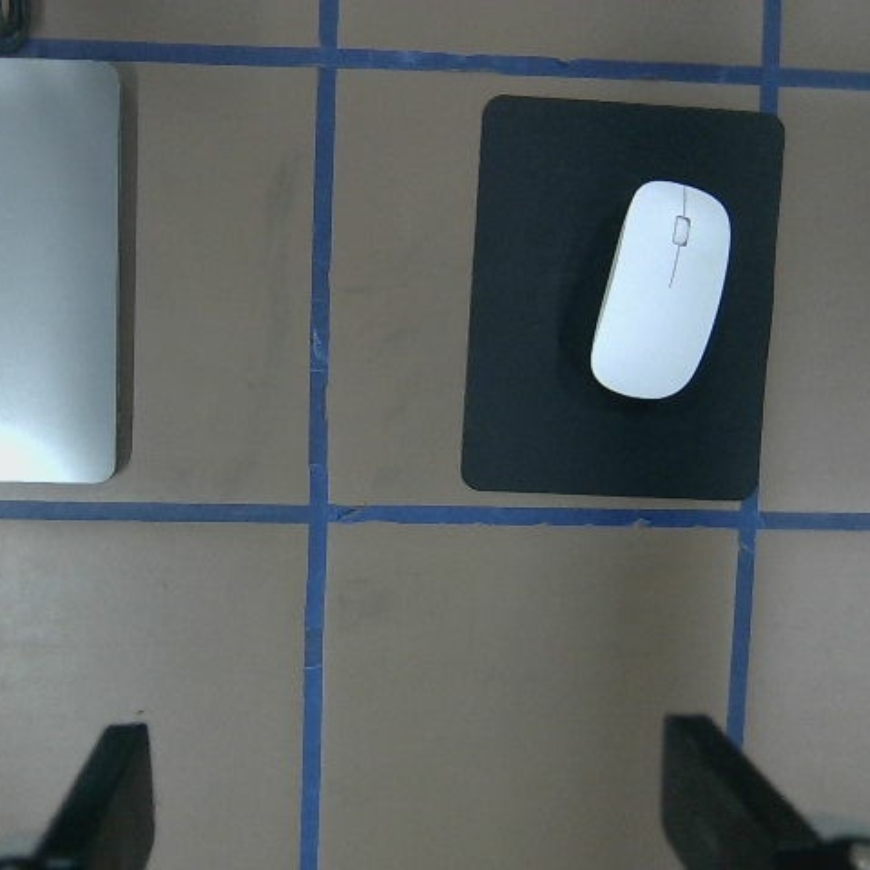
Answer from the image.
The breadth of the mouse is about 2.3 in.
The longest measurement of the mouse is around 4.4 in.
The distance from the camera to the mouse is 17.0 in.
